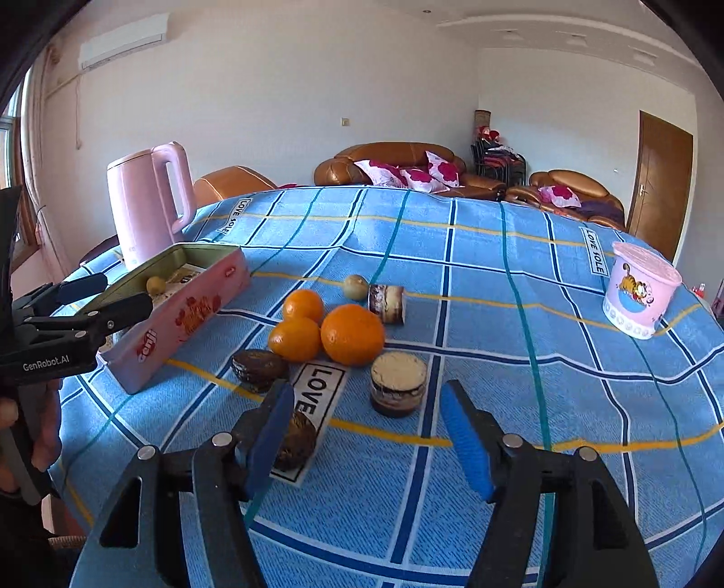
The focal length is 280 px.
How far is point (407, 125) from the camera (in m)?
2.76
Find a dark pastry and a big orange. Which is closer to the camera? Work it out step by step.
Dark pastry: pixel (300, 439), depth ≈ 13.4 cm
Big orange: pixel (353, 334), depth ≈ 18.7 cm
Depths: 13.4 < 18.7
Answer: dark pastry
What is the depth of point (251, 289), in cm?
29.6
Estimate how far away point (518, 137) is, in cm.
302.8
